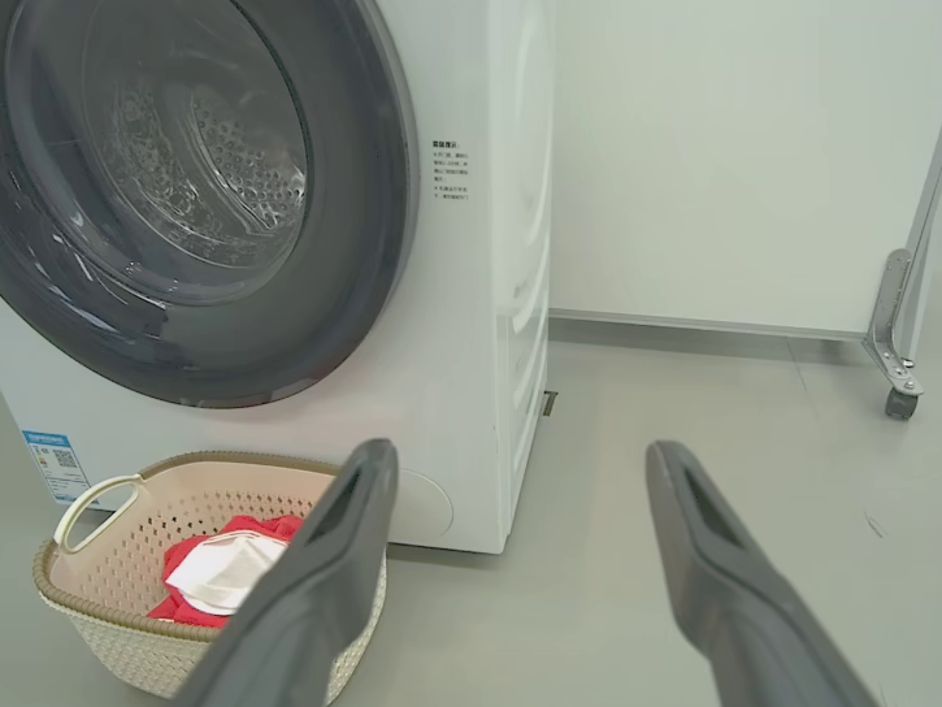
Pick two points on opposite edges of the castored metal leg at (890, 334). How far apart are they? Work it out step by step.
Real size ≈ 24.8 cm
Opposite edges: (885, 266), (898, 419)
Size in pixels = √((898 − 885)² + (419 − 266)²) = 154 px
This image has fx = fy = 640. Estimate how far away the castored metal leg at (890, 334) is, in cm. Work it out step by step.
Depth = focal length × real size / size in pixels = 640 × 24.8 / 154 = 103.1 cm
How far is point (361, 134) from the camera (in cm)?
45.1
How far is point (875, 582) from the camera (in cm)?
72.7
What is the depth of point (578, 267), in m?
1.121
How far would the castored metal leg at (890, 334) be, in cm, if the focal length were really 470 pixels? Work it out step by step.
Depth = focal length × real size / size in pixels = 470 × 24.8 / 154 = 75.7 cm
